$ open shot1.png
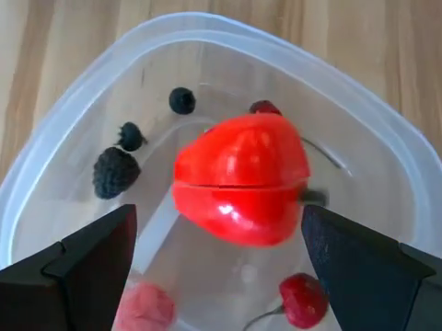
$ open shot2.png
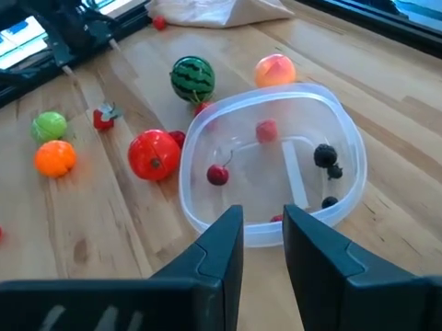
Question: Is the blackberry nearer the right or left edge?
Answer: right

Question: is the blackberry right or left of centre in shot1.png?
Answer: left

